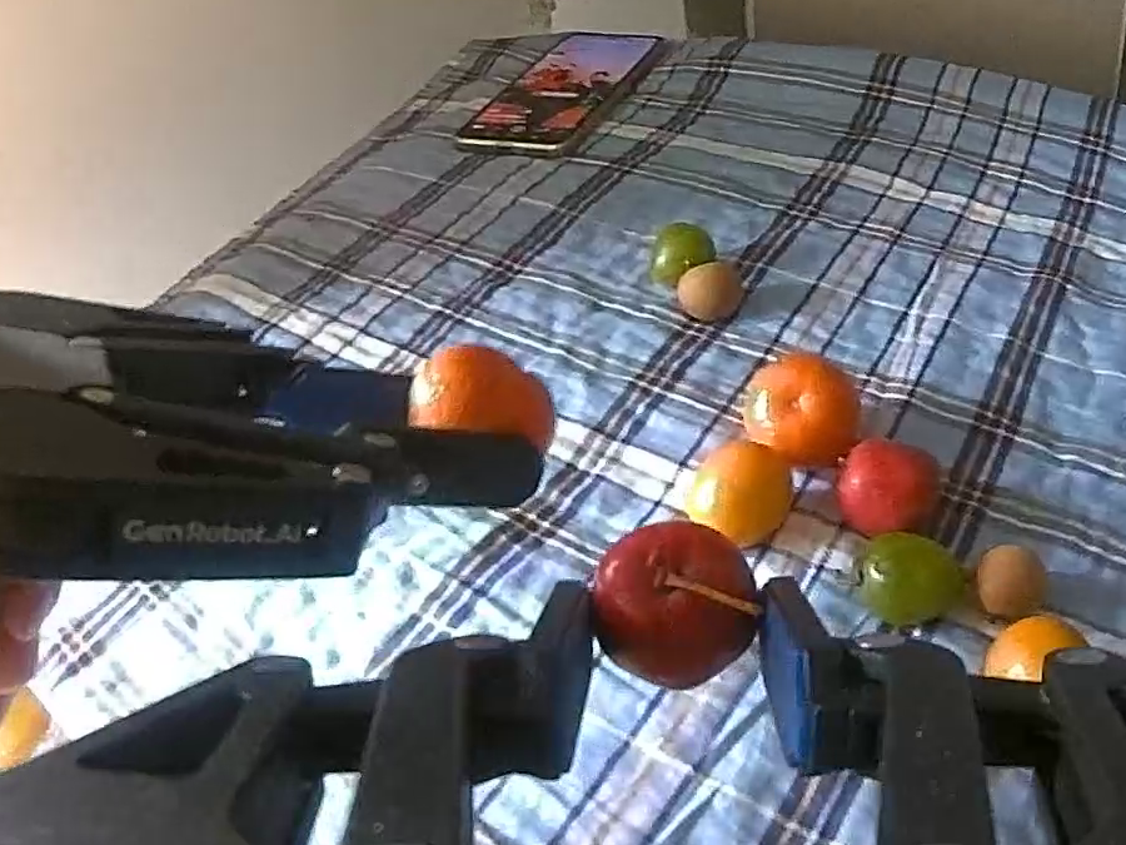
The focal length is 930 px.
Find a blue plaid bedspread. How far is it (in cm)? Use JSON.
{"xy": [1019, 263], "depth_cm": 39.5}
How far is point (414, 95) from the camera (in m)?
0.627
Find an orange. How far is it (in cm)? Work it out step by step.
Pixel: (803, 411)
Edge pixels: (778, 452), (831, 363)
Size in pixels = sqrt((831 - 778)^2 + (452 - 363)^2) = 104 px
True size: about 3.5 cm
Distance = focal length * true size / size in pixels = 930 * 3.5 / 104 = 31.3 cm
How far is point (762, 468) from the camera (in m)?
0.286
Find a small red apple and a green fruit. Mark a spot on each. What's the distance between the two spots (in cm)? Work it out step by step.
Small red apple: at (887, 483), depth: about 27.4 cm
Green fruit: at (907, 580), depth: about 25.5 cm
Difference across the image: about 2.6 cm
Depth difference = 27.4 - 25.5 = 1.9 cm
Total distance = sqrt(difference across the image^2 + depth difference^2) = sqrt(2.6^2 + 1.9^2) = 3.2 cm
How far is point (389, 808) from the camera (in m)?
0.062
